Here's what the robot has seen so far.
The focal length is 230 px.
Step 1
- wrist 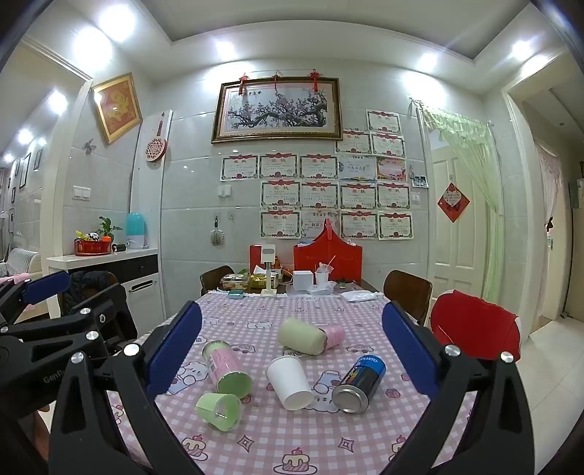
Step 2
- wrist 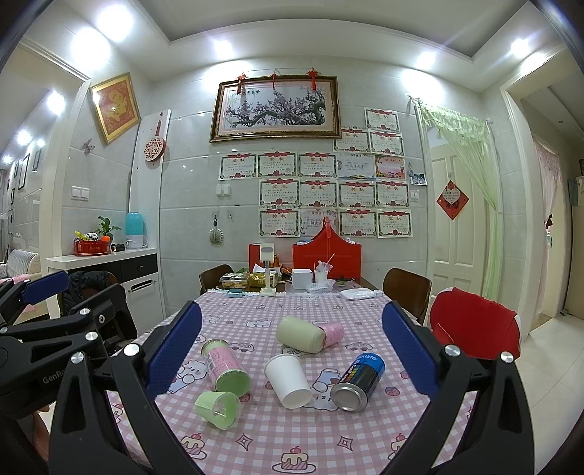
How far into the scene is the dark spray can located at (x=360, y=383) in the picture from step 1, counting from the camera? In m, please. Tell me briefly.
The depth is 0.295m.

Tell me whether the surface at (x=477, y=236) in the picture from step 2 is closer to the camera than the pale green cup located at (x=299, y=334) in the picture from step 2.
Nope.

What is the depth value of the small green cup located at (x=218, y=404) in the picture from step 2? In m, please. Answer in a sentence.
The camera is 0.249m from the small green cup located at (x=218, y=404) in the picture from step 2.

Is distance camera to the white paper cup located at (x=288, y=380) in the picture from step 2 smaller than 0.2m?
Nope.

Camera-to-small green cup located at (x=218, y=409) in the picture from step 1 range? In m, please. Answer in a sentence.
The small green cup located at (x=218, y=409) in the picture from step 1 sits about 0.243m away.

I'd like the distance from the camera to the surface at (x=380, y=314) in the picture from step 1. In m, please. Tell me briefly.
It's roughly 0.742m from the lens.

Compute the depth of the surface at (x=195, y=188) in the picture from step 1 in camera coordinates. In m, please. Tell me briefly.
It's roughly 1.567m from the lens.

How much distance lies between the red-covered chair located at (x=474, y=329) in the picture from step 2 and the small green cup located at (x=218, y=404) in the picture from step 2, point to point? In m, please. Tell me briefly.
roughly 0.782m

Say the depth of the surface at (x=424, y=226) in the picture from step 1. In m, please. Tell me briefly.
Around 1.484m.

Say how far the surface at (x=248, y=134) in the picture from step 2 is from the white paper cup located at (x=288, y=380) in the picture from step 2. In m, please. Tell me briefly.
The distance is about 1.584m.

